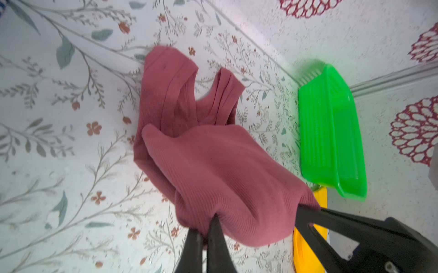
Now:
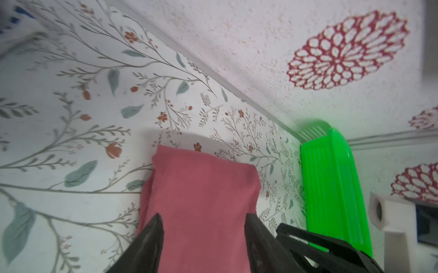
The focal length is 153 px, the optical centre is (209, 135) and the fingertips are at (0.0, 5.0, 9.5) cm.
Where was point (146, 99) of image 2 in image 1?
[148, 1]
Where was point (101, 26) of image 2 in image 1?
out of view
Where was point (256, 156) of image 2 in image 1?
[248, 79]
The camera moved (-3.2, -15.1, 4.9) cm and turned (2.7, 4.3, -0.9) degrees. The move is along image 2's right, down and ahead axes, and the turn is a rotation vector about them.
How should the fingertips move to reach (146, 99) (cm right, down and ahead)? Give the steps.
Same point in image 1: (148, 1)
Lens distortion: small, but non-square pixels can throw off triangulation
Depth ≈ 19.9 cm
Right of the camera ≈ -8.1 cm
Down from the camera ≈ -4.3 cm
From the fingertips = (right, down, depth) - fingertips = (-8.1, -4.3, 19.9) - (0.0, 5.0, 9.5) = (-8.1, -9.3, 10.4) cm
Between the fingers? no
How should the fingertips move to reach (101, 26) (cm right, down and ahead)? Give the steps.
Same point in image 1: out of view, so can't triangulate
Depth ≈ 18.2 cm
Right of the camera ≈ -12.8 cm
Down from the camera ≈ -12.2 cm
From the fingertips = (right, down, depth) - fingertips = (-12.8, -12.2, 18.2) - (0.0, 5.0, 9.5) = (-12.8, -17.2, 8.7) cm
Between the fingers? no
